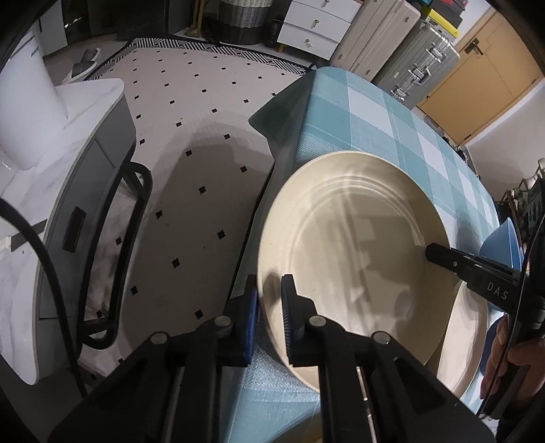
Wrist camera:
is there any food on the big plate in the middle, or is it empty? It's empty.
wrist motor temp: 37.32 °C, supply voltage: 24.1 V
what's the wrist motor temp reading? 37.32 °C
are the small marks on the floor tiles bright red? No, the small marks on the floor are black.
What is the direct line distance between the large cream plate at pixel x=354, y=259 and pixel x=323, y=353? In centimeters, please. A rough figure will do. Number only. 11
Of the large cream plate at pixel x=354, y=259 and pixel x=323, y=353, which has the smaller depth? pixel x=323, y=353
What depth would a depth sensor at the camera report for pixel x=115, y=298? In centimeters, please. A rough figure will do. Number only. 42
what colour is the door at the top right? The door is a light brown wood colour.
